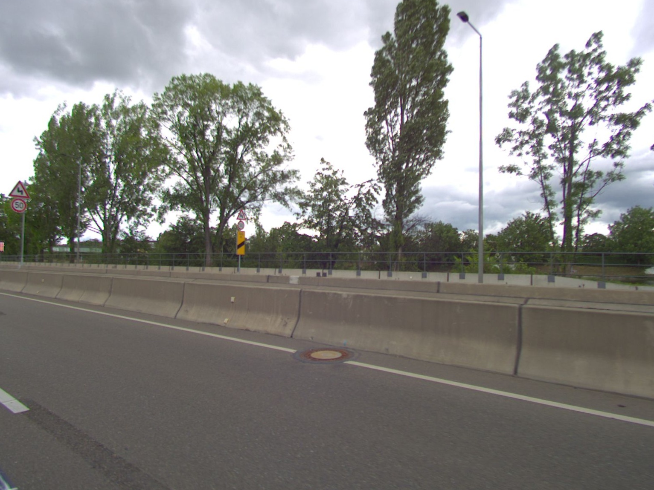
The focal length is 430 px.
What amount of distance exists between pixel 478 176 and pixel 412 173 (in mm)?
6458

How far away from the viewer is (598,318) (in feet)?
15.2

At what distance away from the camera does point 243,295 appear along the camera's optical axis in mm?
8143

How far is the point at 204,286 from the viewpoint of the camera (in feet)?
29.4

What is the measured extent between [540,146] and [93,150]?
40.2m

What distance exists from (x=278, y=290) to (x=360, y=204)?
2394 cm

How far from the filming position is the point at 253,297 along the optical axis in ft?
26.2

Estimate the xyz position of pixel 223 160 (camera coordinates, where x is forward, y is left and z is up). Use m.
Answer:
(36.32, 8.93, 7.09)

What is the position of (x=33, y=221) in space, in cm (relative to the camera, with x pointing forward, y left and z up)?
(5947, 4204, 325)

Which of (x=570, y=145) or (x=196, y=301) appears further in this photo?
(x=570, y=145)

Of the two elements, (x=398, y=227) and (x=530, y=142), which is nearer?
(x=530, y=142)

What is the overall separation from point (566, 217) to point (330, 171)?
53.0ft

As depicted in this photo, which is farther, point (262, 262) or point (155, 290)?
point (262, 262)

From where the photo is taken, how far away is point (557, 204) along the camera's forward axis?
23891 millimetres

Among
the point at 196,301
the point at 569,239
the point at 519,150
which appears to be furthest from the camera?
the point at 519,150

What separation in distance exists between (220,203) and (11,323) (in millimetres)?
31718

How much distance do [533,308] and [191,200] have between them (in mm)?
33766

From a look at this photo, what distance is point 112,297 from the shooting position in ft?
37.1

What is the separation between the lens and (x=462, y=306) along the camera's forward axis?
18.2ft

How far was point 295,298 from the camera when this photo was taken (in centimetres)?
732

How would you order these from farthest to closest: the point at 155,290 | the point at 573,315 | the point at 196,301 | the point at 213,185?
the point at 213,185
the point at 155,290
the point at 196,301
the point at 573,315

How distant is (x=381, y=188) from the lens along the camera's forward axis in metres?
31.8

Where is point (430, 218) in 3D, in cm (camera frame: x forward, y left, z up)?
(2831, -681, 167)
